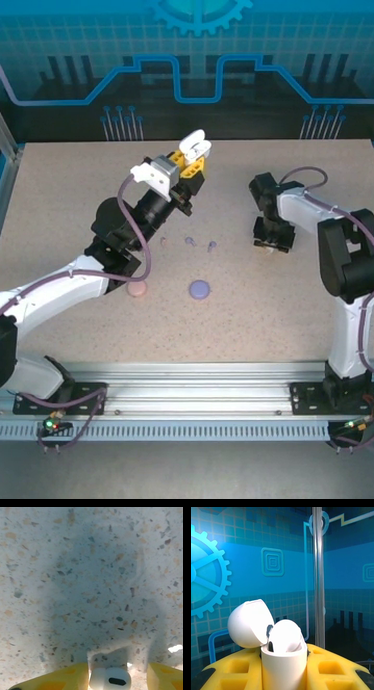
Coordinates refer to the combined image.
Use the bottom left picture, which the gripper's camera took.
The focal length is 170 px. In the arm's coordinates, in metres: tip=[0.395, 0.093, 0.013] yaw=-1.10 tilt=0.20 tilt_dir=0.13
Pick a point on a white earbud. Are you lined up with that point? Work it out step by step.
White earbud: at (110, 682)
Spot straight below the gripper: (117, 670)
Error right in the picture ≈ -0.004 m
Error up in the picture ≈ 0.001 m
Picture right, in the arm's axes = (cos(yaw), sin(yaw)) = (cos(-1.10), sin(-1.10)) = (0.454, -0.891)
Picture up, in the arm's axes = (-sin(yaw), cos(yaw)) = (0.891, 0.454)
Move = error right × picture right + error up × picture up = -0.004 × (0.454, -0.891) + 0.001 × (0.891, 0.454) = (-0.001, 0.004) m
New position = tip + move = (0.395, 0.093) + (-0.001, 0.004) = (0.394, 0.097) m
Length of the move = √((-0.001)² + 0.004²) = 0.004 m
Lined up (within 0.02 m)? 0.004 < 0.02, so yes
